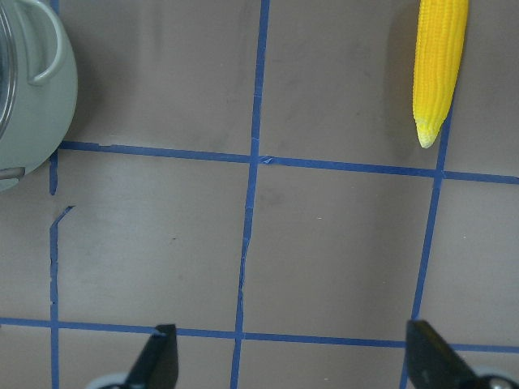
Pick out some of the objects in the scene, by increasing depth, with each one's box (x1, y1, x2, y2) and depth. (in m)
light green pot: [0, 0, 77, 191]; 0.329 m
yellow corn cob: [413, 0, 469, 148]; 0.407 m

